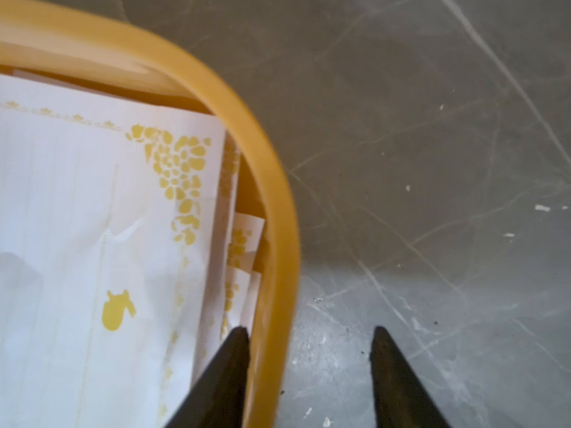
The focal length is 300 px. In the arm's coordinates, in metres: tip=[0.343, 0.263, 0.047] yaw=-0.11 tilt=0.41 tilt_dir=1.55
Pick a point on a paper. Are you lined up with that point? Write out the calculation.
Paper: at (54, 228)
Where the gripper would land: (309, 288)
Error right in the picture ≈ -0.095 m
Error up in the picture ≈ 0.030 m
Picture right, in the arm's axes = (cos(yaw), sin(yaw)) = (cos(-0.11), sin(-0.11)) = (0.994, -0.110)
Picture up, in the arm's axes = (-sin(yaw), cos(yaw)) = (0.110, 0.994)
Move = error right × picture right + error up × picture up = -0.095 × (0.994, -0.110) + 0.030 × (0.110, 0.994) = (-0.091, 0.040) m
New position = tip + move = (0.343, 0.263) + (-0.091, 0.040) = (0.252, 0.303) m
Distance to move = √((-0.091)² + 0.040²) = 0.099 m
Lined up (within 0.02 m)? 0.099 ≥ 0.02, so no
